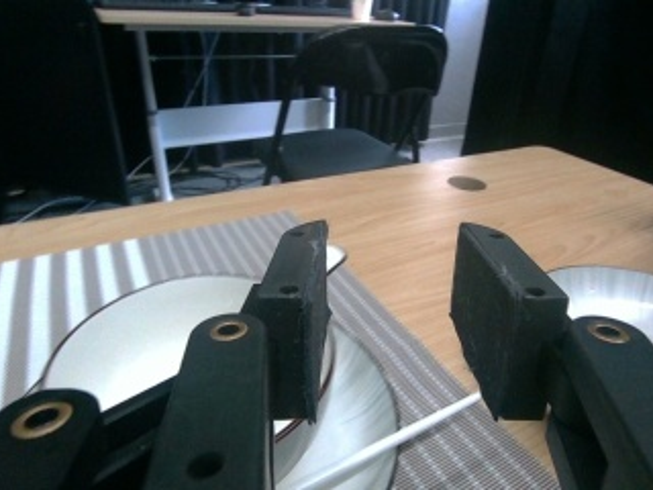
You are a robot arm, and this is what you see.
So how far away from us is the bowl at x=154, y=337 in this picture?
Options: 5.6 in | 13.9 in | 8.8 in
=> 8.8 in
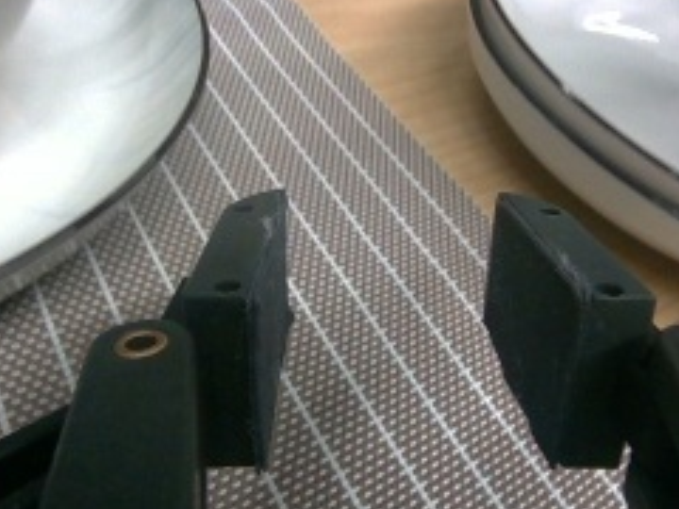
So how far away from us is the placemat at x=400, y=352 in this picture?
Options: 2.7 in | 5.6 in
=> 5.6 in
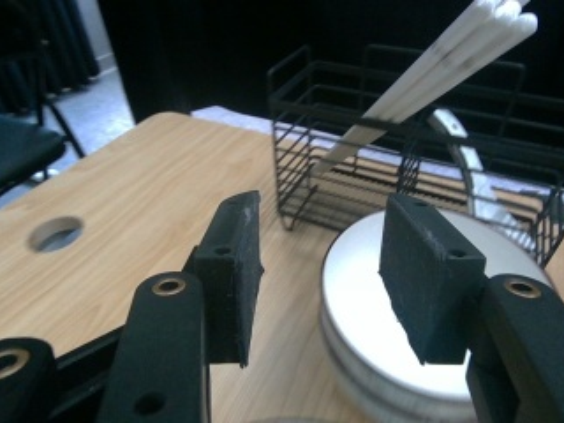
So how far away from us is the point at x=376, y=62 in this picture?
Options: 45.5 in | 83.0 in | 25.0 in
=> 45.5 in
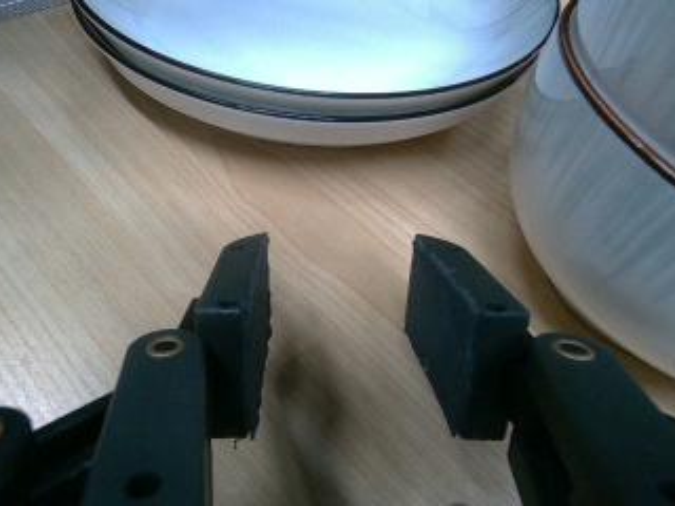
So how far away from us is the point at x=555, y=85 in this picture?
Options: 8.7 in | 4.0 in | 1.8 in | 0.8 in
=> 4.0 in
